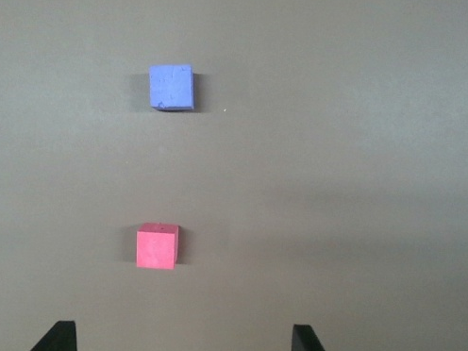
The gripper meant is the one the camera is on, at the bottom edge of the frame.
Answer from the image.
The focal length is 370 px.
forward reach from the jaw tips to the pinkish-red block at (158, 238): 16.0 inches
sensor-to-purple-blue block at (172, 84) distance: 20.9 inches
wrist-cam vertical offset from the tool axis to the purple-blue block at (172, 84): up: 8.2 inches
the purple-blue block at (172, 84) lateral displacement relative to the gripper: left: 1.7 inches
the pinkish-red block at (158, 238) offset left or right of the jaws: left: 2.7 inches
